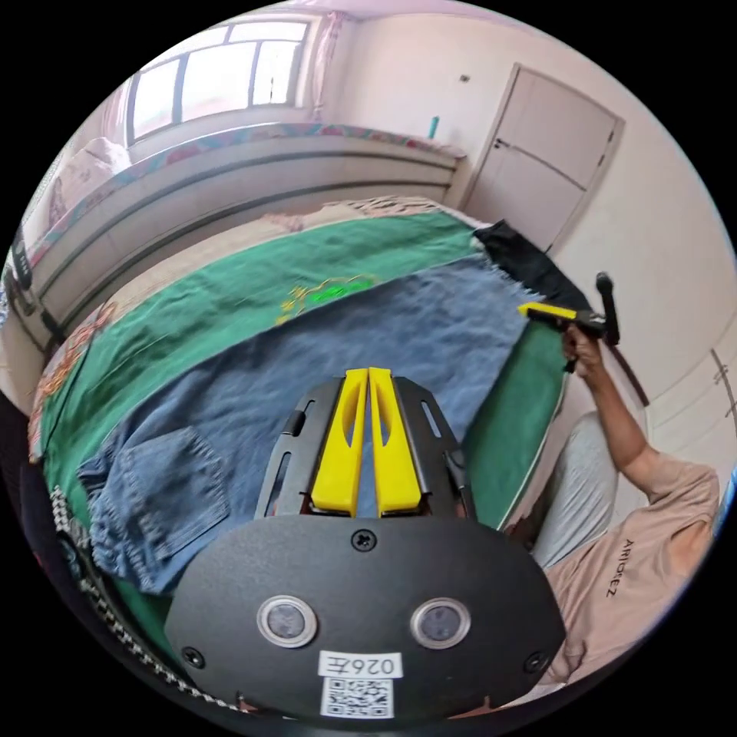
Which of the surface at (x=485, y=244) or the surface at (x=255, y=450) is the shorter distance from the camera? the surface at (x=255, y=450)
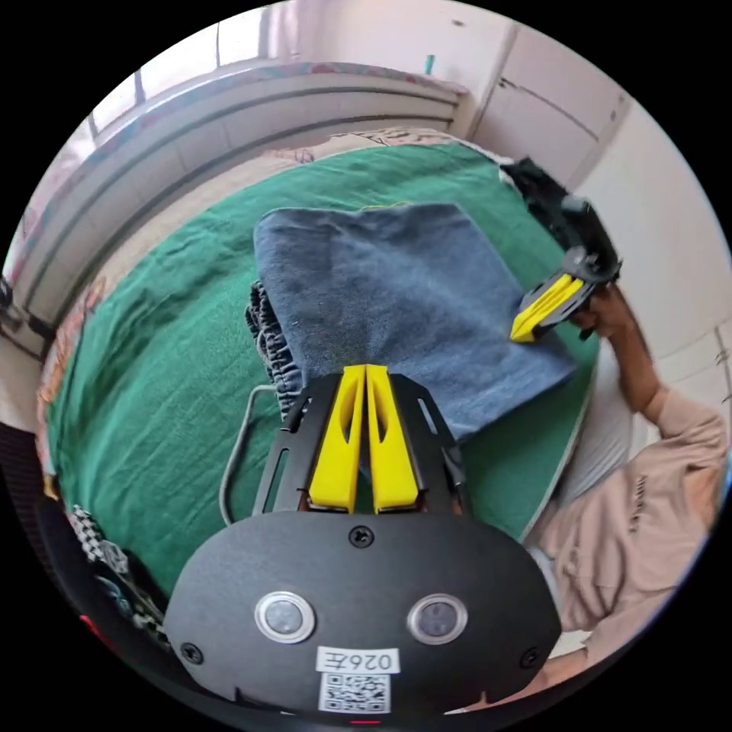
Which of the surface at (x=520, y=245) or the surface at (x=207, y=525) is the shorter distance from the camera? the surface at (x=207, y=525)
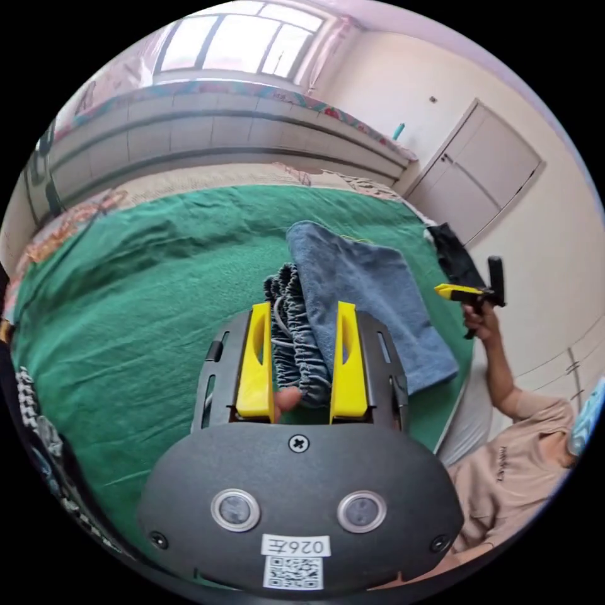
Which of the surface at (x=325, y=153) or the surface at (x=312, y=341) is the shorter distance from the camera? the surface at (x=312, y=341)
